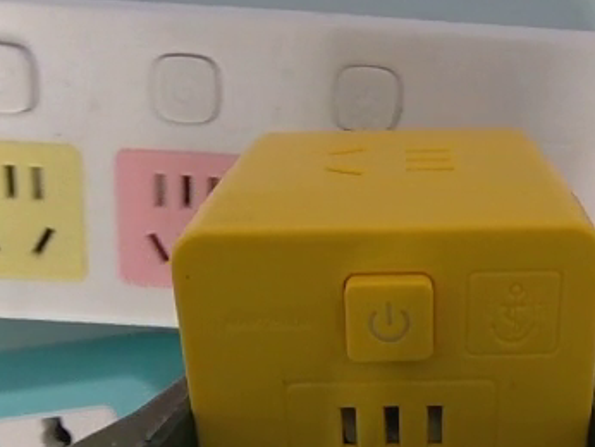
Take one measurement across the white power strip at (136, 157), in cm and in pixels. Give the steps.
Physical size ~ 7.5 cm
Edge pixels: (125, 321), (147, 6)
Apparent size = sqrt((147 - 125)**2 + (321 - 6)**2) = 316 px
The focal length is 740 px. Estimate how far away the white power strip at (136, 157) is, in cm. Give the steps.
Depth = focal length * physical size / apparent size = 740 * 7.5 / 316 = 17.6 cm
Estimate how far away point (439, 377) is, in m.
0.102
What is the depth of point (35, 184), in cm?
17.3
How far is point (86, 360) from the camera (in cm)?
20.1
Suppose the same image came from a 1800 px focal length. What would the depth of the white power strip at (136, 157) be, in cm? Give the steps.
Depth = focal length * physical size / apparent size = 1800 * 7.5 / 316 = 42.7 cm
